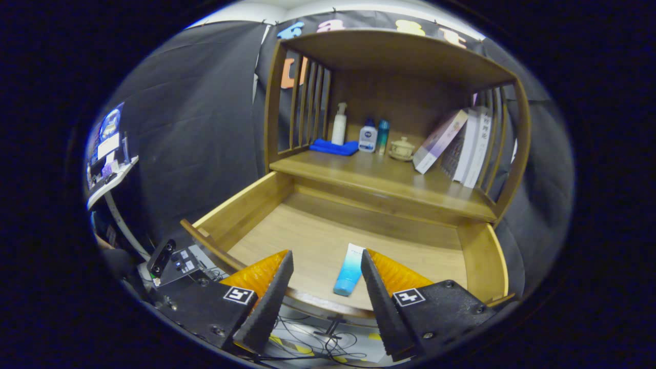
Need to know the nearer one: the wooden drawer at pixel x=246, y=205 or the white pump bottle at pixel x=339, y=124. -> the wooden drawer
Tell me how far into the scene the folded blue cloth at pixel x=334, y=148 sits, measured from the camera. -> approximately 50.7 centimetres
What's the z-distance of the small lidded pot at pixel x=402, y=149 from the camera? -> approximately 47.6 centimetres
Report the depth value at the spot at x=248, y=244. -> approximately 28.1 centimetres
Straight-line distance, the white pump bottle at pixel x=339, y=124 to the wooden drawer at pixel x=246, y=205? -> approximately 44.0 centimetres
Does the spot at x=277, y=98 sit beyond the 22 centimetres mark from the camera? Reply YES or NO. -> YES
